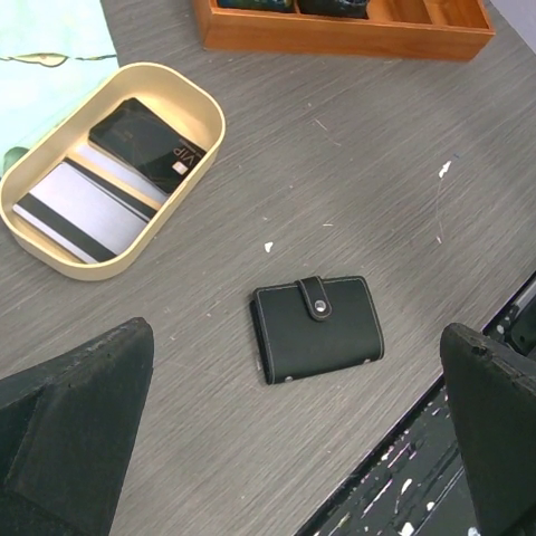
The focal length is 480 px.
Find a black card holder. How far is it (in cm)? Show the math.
Location: (318, 332)
Opposite edges: (257, 338), (375, 313)
Size in pixels = √((375 − 257)² + (338 − 313)²) = 121 px
True size ≈ 10.6 cm
Distance = focal length × true size ÷ size in pixels = 480 × 10.6 ÷ 121 = 42.0 cm
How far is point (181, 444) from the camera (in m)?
0.355
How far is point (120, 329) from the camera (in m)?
0.132
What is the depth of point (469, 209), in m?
0.529
